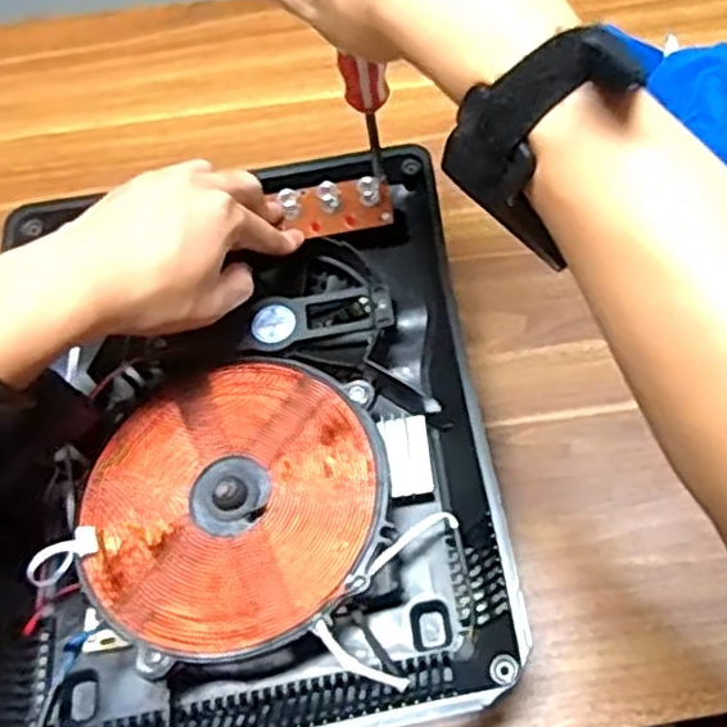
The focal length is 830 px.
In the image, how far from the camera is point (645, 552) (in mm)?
459

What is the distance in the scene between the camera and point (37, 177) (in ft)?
2.147

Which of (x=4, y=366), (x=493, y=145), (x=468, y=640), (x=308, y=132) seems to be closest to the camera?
(x=493, y=145)

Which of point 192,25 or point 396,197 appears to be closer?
point 396,197

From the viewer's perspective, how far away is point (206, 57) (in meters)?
0.678

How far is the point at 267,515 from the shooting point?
17.49 inches

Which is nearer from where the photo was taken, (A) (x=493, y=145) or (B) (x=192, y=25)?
(A) (x=493, y=145)

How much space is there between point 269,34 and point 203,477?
402 millimetres

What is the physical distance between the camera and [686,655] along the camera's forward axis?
428mm

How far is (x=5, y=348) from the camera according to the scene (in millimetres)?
379

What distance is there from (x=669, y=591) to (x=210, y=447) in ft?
0.865

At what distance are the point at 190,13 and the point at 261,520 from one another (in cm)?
47.2

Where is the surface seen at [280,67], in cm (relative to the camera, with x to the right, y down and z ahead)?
(-6.4, -23.9, 66.5)

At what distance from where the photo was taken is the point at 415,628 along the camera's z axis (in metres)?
0.444

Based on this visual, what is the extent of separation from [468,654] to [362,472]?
0.106 meters

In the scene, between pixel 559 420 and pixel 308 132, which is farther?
pixel 308 132

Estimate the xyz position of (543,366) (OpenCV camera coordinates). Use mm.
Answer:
(117, 2, 517)

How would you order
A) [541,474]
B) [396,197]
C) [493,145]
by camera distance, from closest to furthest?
[493,145] < [541,474] < [396,197]

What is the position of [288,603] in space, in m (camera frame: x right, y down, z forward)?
(-0.034, 0.116, 0.423)

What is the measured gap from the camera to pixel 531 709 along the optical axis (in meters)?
0.430

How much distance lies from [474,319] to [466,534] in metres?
0.155

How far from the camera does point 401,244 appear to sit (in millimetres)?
529

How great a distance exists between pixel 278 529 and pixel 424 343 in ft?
0.467
